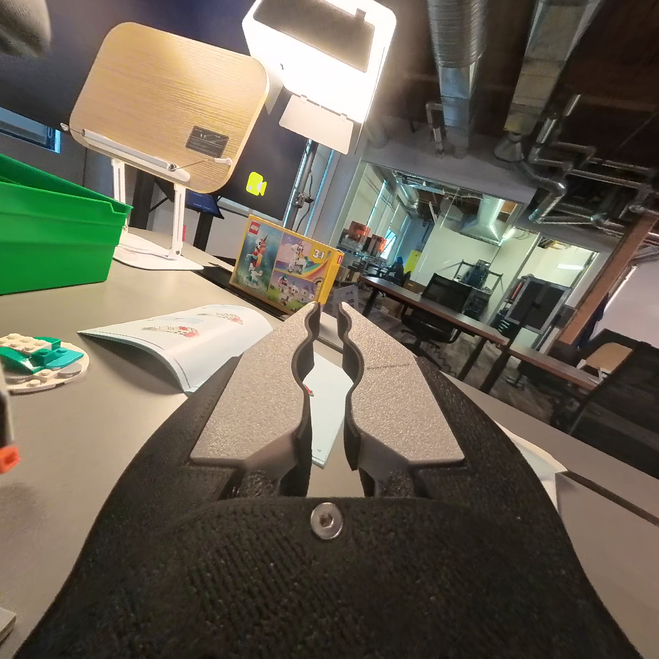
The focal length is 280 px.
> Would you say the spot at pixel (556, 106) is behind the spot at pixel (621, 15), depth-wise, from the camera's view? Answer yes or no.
Yes
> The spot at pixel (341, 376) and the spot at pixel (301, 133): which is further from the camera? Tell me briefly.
The spot at pixel (301, 133), I'd say.
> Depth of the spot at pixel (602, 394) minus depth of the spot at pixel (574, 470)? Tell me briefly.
Around 114.2 cm deeper.
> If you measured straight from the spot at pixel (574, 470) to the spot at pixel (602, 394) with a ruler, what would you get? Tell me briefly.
163.8 cm or so.
